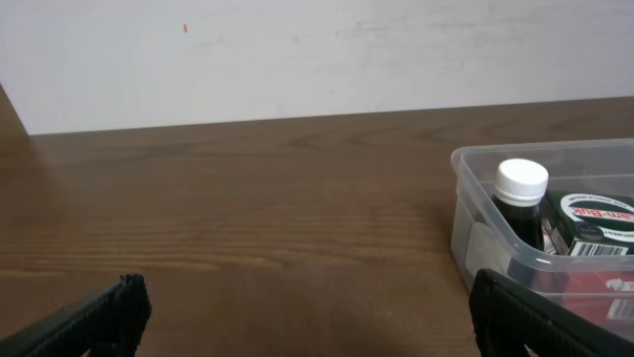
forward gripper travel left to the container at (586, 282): 76 mm
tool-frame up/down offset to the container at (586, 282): down by 73 mm
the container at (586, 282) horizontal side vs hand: right
